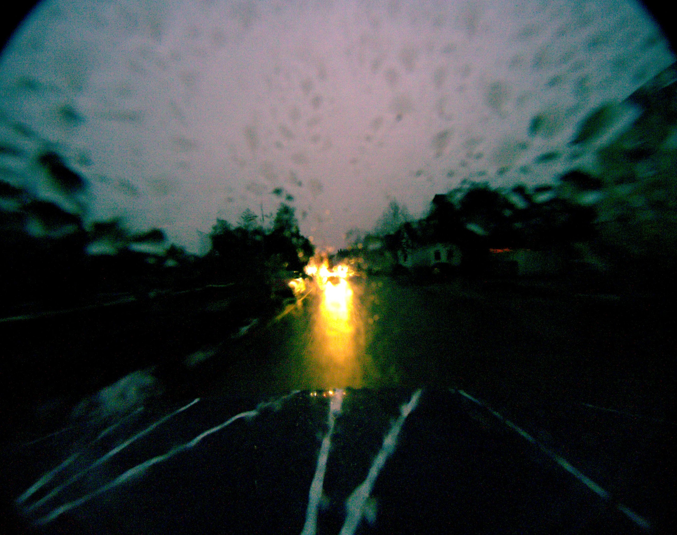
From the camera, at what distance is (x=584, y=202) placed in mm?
20044

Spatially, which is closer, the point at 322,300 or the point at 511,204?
the point at 322,300

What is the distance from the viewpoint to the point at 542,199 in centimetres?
2125

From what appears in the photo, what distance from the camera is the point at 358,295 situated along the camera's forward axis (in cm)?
1489

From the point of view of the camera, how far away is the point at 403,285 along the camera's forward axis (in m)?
21.3

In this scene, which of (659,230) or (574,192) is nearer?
(659,230)

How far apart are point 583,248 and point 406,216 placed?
58.9ft

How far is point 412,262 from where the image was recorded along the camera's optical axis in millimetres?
43470

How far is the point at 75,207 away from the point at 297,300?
27.8 feet

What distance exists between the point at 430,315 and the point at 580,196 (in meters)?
22.2

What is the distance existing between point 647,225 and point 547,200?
33.4 ft

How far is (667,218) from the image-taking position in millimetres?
10875

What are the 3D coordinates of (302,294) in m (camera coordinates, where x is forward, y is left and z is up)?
(15.62, 2.44, -1.58)

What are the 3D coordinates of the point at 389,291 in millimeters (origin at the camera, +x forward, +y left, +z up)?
(16171, -3365, -1465)

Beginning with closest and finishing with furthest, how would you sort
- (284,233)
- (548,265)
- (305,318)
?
1. (305,318)
2. (548,265)
3. (284,233)

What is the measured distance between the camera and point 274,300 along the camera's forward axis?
9.39 meters

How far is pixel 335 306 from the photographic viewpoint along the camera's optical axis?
34.2 ft

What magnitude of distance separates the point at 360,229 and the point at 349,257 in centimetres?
840

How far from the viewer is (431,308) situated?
31.3ft

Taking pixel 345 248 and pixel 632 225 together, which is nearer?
pixel 632 225

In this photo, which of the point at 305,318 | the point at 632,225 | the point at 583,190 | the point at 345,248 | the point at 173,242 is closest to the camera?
the point at 305,318

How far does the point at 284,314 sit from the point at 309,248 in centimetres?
3787

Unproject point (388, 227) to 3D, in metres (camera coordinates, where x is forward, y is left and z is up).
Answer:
(31.79, -6.47, 5.76)
